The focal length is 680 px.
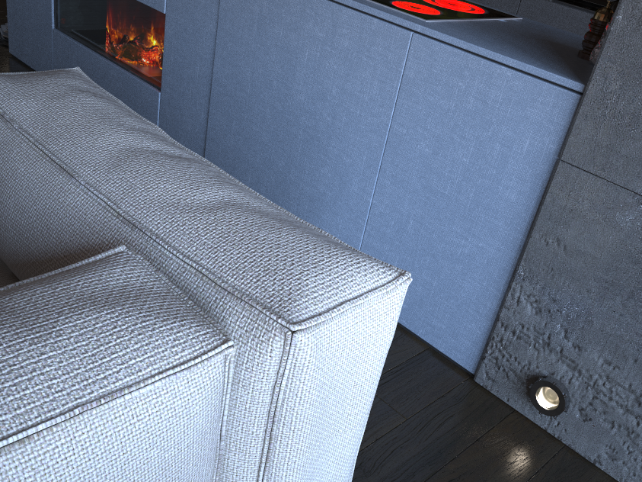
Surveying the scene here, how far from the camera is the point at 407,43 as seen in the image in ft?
5.81

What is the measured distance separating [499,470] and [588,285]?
482 mm

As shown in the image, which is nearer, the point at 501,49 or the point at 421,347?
the point at 501,49

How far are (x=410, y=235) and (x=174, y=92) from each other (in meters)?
1.17

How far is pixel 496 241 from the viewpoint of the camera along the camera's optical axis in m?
1.72

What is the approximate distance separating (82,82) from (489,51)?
3.06 feet

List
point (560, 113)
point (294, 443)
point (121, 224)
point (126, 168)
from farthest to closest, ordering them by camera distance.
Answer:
point (560, 113) > point (126, 168) > point (121, 224) > point (294, 443)

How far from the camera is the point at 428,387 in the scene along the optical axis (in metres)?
1.81

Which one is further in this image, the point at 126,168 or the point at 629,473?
the point at 629,473

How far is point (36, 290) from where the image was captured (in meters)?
0.82

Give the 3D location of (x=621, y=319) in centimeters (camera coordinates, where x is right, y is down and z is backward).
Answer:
(68, 18, -153)

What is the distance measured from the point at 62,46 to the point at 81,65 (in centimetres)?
18

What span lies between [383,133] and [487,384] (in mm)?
747

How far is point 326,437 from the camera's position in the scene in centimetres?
103

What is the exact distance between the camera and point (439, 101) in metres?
1.74

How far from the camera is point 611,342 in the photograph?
155 centimetres

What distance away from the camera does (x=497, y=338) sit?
1774 millimetres

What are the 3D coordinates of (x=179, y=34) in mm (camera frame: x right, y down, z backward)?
(-513, -746, -2460)

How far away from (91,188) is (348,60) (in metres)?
1.02

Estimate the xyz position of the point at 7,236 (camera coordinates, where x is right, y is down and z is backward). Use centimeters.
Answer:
(-56, -1, -121)

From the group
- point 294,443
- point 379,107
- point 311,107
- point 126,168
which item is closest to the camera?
point 294,443

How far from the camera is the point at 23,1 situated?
3262mm

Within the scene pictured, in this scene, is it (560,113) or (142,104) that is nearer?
(560,113)
